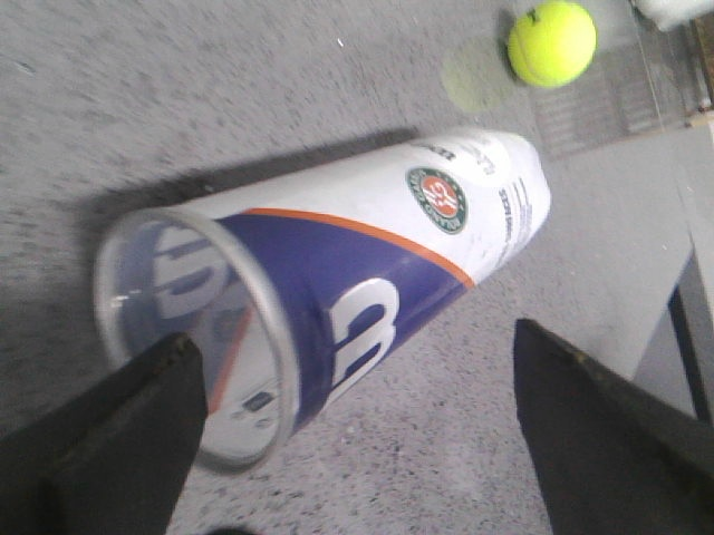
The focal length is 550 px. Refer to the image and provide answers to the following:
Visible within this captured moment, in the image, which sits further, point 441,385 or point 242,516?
point 441,385

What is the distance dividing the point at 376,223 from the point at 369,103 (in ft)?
0.487

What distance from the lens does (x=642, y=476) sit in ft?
0.236

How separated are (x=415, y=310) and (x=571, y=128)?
1.377 ft

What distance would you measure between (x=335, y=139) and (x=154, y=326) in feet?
0.454

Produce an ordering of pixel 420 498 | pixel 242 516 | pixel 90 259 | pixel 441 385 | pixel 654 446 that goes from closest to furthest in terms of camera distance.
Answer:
pixel 654 446 → pixel 90 259 → pixel 242 516 → pixel 420 498 → pixel 441 385

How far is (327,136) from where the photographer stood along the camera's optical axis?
26.3cm

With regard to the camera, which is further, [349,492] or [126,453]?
[349,492]

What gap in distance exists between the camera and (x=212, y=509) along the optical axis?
0.186 meters

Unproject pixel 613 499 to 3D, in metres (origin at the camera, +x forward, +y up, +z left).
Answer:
(0.078, -0.037, -0.036)

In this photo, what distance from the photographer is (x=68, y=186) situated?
16.8 cm

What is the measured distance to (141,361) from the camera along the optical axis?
9.5 cm

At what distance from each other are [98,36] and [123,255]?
83 mm

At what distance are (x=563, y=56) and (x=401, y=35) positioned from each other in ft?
0.523

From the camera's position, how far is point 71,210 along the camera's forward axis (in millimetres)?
167

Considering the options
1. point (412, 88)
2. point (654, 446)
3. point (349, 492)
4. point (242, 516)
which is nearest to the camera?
point (654, 446)

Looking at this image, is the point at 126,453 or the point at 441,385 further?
the point at 441,385

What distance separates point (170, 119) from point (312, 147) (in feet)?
0.235

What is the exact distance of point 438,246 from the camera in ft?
0.598

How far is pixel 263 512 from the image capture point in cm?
20.1

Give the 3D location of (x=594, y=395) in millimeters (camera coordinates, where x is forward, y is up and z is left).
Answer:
(84, -23, -36)

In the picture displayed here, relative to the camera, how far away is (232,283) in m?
0.164

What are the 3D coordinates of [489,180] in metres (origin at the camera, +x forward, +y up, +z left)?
(0.221, 0.025, -0.053)
